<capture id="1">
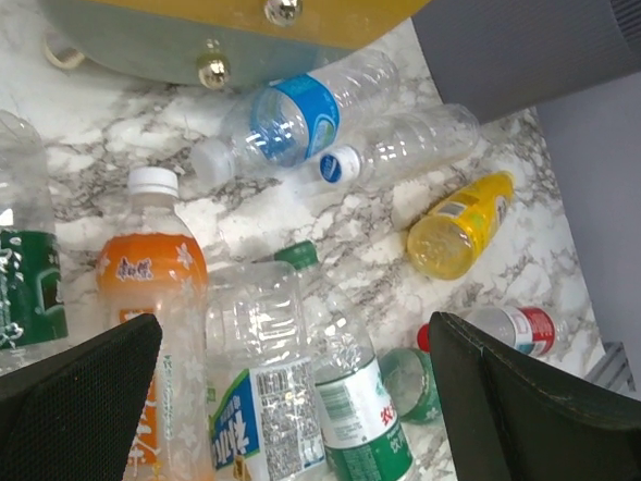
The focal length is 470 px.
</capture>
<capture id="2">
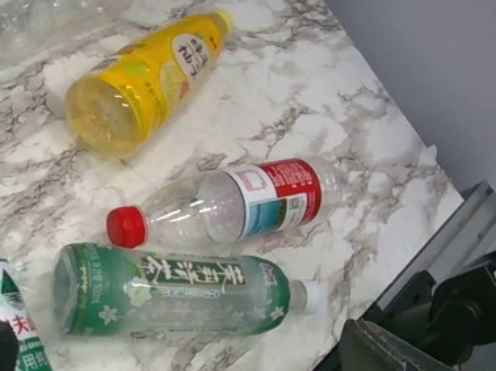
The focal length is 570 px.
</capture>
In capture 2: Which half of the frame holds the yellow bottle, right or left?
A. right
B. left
B. left
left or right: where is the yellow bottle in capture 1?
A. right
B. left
A. right
